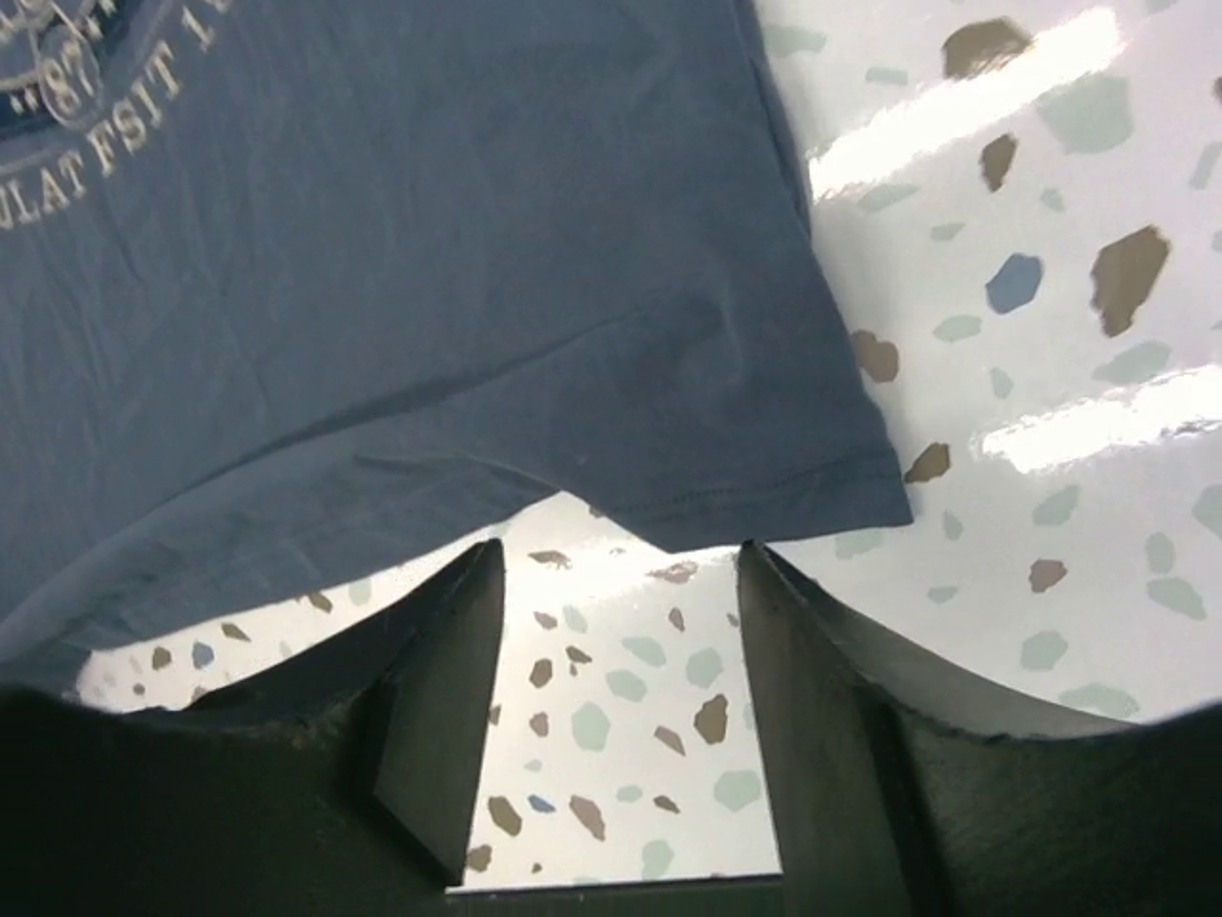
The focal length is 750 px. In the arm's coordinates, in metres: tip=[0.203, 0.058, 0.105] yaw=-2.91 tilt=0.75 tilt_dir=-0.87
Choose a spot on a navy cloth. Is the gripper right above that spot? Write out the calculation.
Navy cloth: at (371, 276)
Spot straight below the gripper: (735, 471)
Offset right in the image ≈ -0.139 m
Offset up in the image ≈ 0.060 m
Image right, in the arm's axes = (cos(yaw), sin(yaw)) = (cos(-2.91), sin(-2.91)) = (-0.973, -0.230)
Image up, in the arm's axes = (-sin(yaw), cos(yaw)) = (0.230, -0.973)
Move = offset right * image right + offset up * image up = -0.139 * (-0.973, -0.230) + 0.060 * (0.230, -0.973) = (0.149, -0.026) m
Goal = tip + move = (0.203, 0.058) + (0.149, -0.026) = (0.352, 0.032) m
Length of the move = sqrt(0.149^2 + (-0.026)^2) = 0.151 m
Lined up (within 0.02 m)? 0.151 >= 0.02, so no
